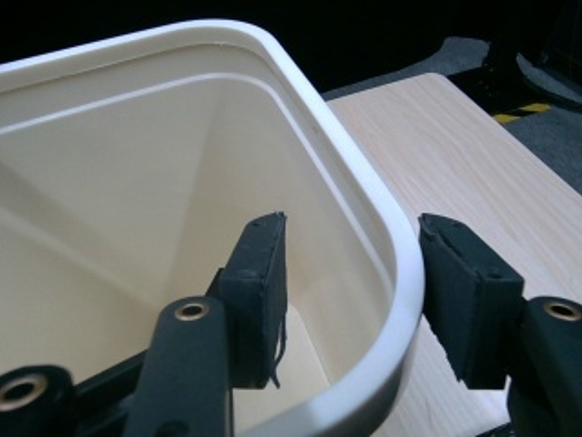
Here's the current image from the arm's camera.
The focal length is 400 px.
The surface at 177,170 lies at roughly 0.22 metres from the camera.
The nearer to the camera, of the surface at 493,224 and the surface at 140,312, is the surface at 140,312.
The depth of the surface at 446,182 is 0.50 metres.
